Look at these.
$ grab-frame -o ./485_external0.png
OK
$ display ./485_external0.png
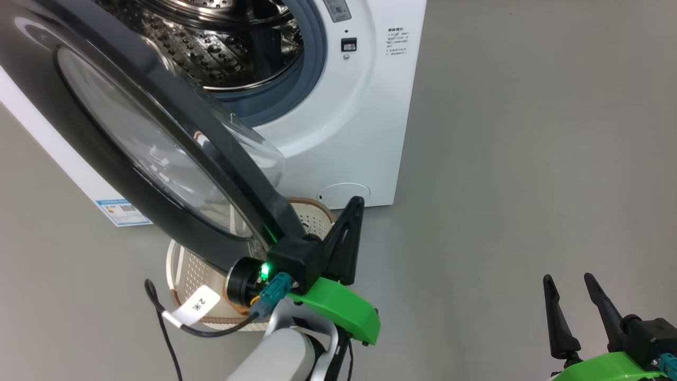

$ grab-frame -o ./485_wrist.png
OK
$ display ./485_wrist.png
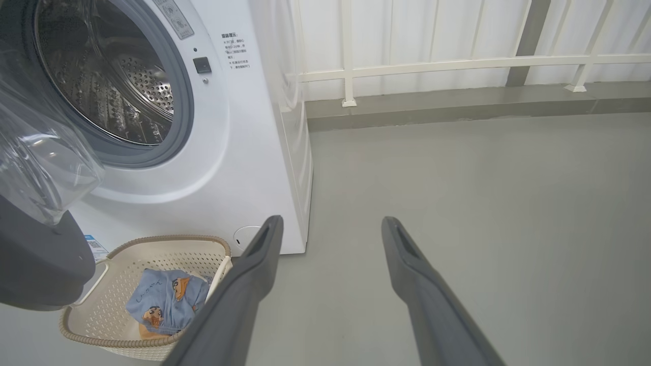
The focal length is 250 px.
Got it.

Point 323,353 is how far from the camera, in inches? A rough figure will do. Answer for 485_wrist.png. 19 in
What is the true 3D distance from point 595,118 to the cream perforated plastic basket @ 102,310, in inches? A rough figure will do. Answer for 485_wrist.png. 74 in
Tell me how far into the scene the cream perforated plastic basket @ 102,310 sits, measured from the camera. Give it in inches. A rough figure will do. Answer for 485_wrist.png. 20 in
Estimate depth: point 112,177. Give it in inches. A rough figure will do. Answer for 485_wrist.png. 20 in
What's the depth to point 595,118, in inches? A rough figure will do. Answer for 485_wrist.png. 42 in
